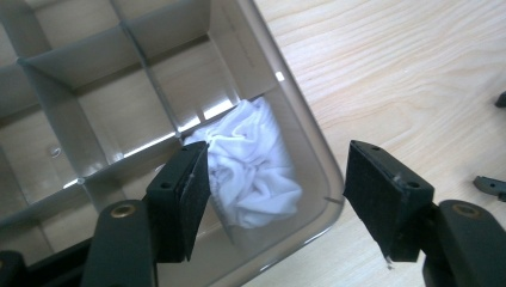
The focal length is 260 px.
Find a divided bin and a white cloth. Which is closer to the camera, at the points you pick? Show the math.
Divided bin: pixel (125, 71), depth ≈ 20.1 cm
White cloth: pixel (255, 188), depth ≈ 15.8 cm
Depths: 15.8 < 20.1
Closer: white cloth
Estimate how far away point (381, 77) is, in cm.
23.5
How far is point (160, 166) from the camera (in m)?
0.197
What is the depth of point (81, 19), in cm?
20.2
